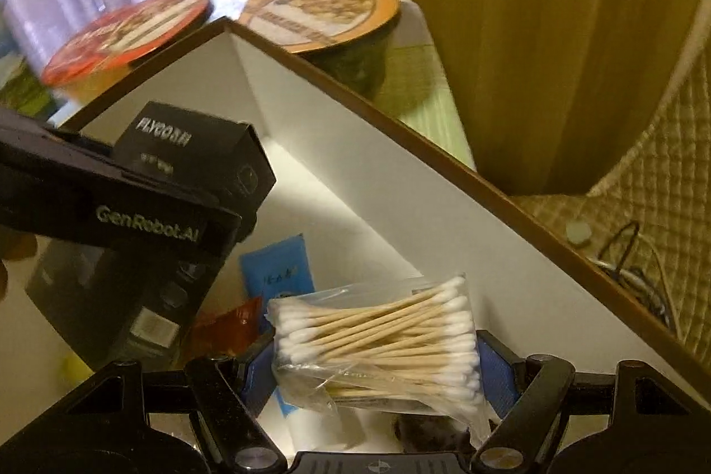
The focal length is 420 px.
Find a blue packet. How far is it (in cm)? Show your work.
Position in the image: (278, 270)
Edges: (247, 295), (310, 273)
Size in pixels = √((310 - 247)² + (295 - 273)²) = 67 px
Real size ≈ 4.3 cm
Distance from the camera = focal length × real size / size in pixels = 420 × 4.3 / 67 = 27.0 cm
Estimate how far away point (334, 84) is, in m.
0.187
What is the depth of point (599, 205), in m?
0.666
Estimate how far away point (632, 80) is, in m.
0.576
